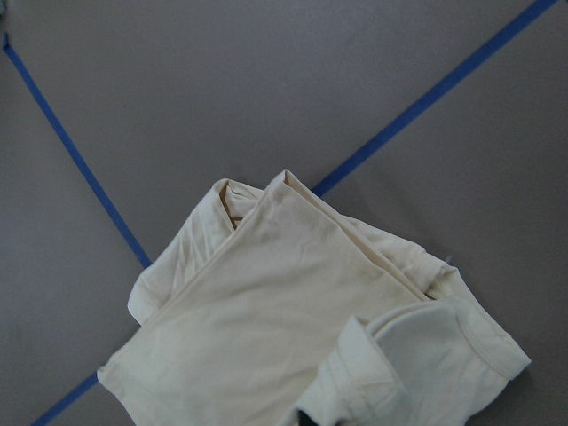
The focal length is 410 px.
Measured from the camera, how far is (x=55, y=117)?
42.0 centimetres

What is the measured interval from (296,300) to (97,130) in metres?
0.26

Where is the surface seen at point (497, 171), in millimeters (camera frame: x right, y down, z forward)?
(152, -29, 294)

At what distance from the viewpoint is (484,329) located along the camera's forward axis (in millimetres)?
279

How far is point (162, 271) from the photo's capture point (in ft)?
1.18

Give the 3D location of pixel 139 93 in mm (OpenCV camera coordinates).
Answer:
(-138, -112, 389)

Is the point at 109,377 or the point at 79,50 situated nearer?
the point at 109,377

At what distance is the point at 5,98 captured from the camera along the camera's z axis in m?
0.44

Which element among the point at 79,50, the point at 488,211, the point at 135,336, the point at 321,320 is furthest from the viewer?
the point at 79,50

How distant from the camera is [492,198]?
0.967ft

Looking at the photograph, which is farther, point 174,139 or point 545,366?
point 174,139

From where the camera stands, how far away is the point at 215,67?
36.5cm

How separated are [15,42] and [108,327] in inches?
12.65

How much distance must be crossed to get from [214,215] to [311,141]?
4.03 inches

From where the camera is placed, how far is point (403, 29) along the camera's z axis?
31.7 cm

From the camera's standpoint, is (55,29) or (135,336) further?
(55,29)

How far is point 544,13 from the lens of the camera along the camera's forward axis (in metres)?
0.29

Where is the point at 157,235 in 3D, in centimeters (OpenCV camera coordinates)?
(-11.7, 2.2, 37.7)

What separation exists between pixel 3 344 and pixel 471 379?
45.3 centimetres

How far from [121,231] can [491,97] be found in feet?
1.10

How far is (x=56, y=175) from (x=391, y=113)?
0.33 m

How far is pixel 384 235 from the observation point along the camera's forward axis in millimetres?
311

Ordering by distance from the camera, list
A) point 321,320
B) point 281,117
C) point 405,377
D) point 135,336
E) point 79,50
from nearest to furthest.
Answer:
point 405,377 → point 321,320 → point 281,117 → point 135,336 → point 79,50
